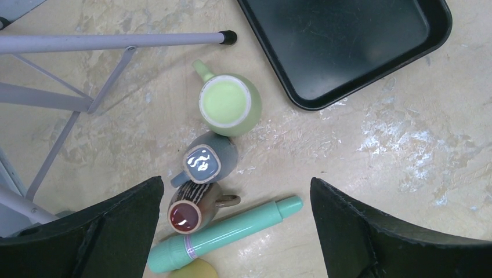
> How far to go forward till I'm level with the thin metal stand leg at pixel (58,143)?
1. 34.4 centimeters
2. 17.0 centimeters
2
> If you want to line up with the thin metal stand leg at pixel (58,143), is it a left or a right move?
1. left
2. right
1
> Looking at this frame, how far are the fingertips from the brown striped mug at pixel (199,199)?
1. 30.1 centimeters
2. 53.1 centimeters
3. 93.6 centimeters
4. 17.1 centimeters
4
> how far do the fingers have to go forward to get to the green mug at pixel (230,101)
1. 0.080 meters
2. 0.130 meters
2
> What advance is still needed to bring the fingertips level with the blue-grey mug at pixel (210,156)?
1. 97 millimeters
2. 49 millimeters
1
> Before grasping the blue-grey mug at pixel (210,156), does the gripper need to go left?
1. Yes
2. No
1
